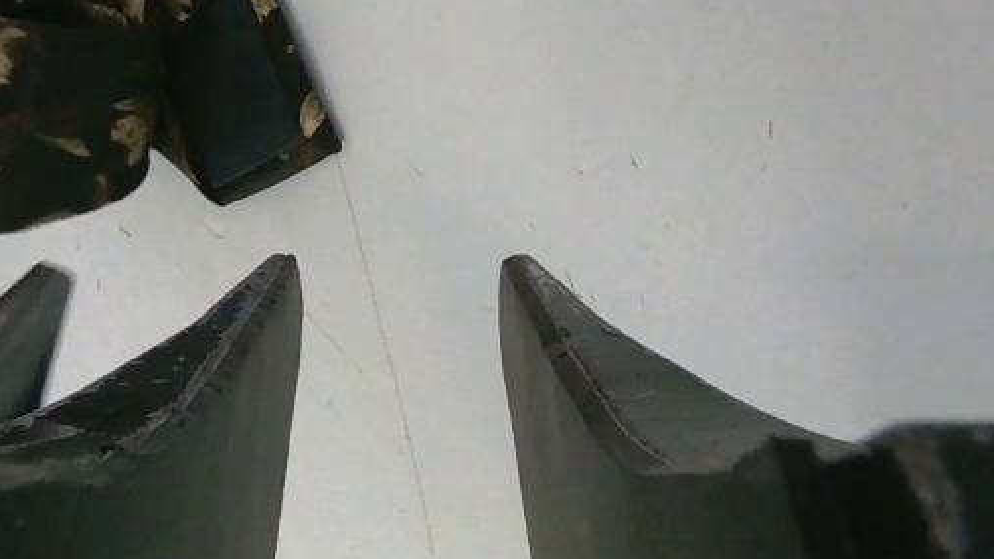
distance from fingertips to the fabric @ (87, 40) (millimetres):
128
